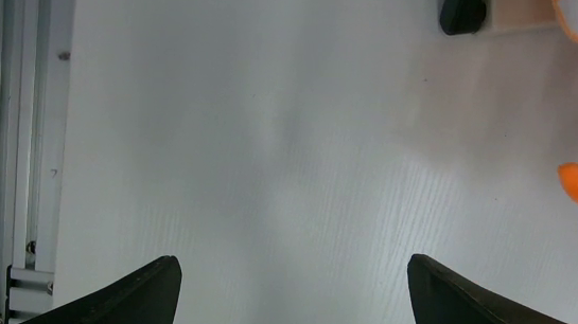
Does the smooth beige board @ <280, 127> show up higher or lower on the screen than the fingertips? higher
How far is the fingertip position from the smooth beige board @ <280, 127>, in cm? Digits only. 19.8
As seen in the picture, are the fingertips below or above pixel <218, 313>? above
